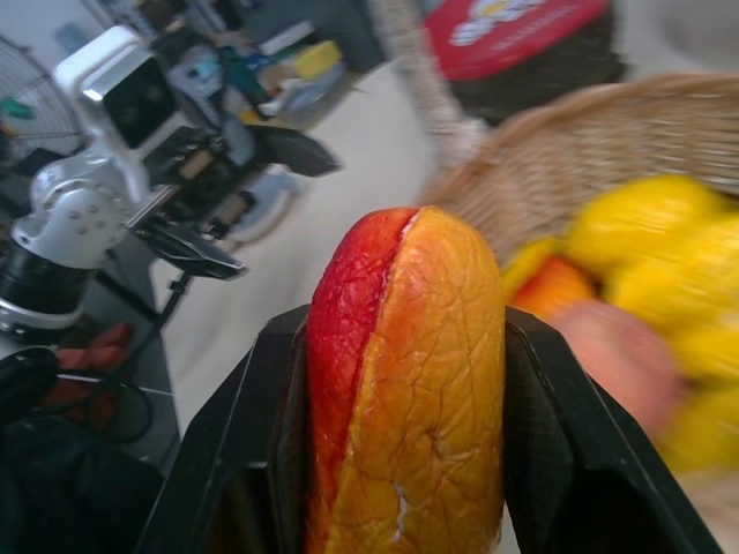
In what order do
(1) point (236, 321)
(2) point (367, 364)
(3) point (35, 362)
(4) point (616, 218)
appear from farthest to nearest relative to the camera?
(1) point (236, 321), (3) point (35, 362), (4) point (616, 218), (2) point (367, 364)

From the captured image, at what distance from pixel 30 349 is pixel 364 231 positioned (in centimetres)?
33.5

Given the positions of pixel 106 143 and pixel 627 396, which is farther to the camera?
pixel 106 143

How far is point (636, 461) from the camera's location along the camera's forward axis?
0.06 m

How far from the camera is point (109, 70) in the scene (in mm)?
211

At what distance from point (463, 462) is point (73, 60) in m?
0.25

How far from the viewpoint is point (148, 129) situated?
0.768 feet

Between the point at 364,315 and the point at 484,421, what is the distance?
0.90 inches

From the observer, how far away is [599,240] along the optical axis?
0.747ft

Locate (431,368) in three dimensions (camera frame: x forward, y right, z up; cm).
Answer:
(6.3, 0.9, -1.3)

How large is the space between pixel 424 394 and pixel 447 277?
17 mm

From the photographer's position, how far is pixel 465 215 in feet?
0.81

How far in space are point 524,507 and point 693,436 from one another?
5.73 inches

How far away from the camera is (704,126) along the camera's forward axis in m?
0.22

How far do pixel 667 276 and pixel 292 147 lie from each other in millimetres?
199

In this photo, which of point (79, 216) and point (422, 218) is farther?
point (79, 216)

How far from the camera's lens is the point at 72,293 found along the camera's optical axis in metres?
0.31

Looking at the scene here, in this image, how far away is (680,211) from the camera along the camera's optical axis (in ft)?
0.70

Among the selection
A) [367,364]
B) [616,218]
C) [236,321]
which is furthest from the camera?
[236,321]

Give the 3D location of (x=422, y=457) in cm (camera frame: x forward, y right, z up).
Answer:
(6.1, 0.8, -2.4)

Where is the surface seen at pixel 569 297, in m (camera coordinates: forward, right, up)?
(0.222, 0.100, -0.010)

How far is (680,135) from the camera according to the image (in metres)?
0.23

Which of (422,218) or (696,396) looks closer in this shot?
(422,218)
